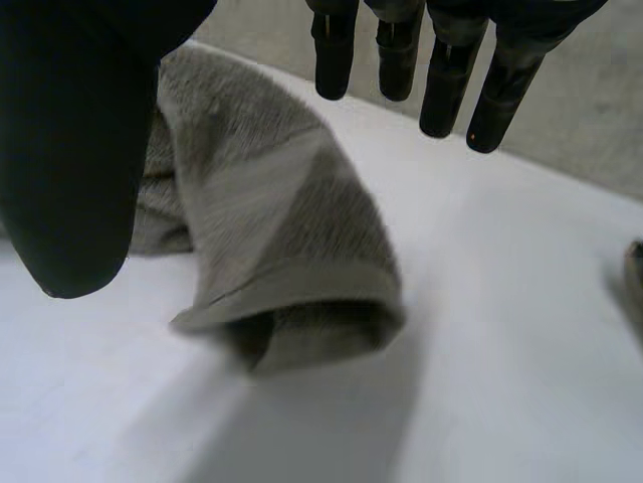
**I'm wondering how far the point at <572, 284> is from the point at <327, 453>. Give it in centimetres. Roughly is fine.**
Around 27cm, point to point.

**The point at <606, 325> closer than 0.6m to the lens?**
Yes

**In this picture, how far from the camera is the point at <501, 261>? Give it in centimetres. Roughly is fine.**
I'd say 34cm.

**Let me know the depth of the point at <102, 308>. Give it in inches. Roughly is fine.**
The point at <102, 308> sits about 8in away.

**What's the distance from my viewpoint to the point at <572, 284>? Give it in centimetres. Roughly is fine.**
It's 34cm away.

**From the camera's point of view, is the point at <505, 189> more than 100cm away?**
No

